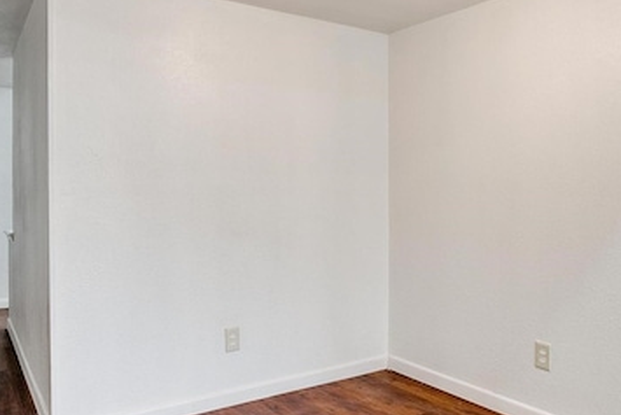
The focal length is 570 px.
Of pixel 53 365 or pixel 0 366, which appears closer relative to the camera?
pixel 53 365

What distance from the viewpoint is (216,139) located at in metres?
3.01

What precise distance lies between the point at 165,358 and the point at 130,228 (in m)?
0.67

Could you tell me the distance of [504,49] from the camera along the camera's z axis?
2872 millimetres

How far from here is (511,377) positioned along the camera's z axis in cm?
287

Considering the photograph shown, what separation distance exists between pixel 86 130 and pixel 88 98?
15 cm

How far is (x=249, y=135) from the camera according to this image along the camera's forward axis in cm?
311

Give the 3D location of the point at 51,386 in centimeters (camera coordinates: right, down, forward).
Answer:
(-116, 80, 261)

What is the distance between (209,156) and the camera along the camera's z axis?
2989mm

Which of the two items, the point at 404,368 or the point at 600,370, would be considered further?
the point at 404,368

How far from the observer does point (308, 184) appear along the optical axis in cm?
335

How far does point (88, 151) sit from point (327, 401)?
1.79 m

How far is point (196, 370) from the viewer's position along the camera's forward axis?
298cm

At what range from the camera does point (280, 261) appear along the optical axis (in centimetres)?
325

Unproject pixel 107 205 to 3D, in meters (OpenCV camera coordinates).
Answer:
(-0.95, -0.01, 2.71)

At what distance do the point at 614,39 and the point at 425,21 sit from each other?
3.89 feet

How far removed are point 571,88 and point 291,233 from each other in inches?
64.8

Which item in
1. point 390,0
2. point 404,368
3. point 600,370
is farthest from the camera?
point 404,368

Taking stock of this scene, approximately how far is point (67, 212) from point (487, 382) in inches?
89.1

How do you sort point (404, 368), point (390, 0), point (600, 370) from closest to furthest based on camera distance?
point (600, 370), point (390, 0), point (404, 368)

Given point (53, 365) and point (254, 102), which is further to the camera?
point (254, 102)

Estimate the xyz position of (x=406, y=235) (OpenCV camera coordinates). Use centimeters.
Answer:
(60, 17, 353)

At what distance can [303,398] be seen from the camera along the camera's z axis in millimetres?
3182
